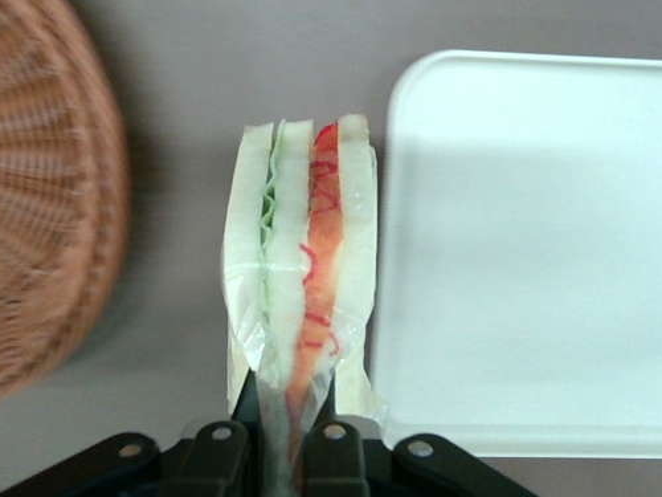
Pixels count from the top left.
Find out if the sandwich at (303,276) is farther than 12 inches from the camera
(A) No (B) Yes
(A)

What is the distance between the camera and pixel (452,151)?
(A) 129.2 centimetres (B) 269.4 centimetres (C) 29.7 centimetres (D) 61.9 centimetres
(C)

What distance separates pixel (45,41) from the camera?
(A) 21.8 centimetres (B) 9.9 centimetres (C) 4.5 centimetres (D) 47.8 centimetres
(A)

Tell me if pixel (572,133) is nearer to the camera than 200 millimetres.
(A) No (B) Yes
(A)

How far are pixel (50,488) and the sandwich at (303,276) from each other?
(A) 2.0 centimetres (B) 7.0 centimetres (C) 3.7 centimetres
(B)

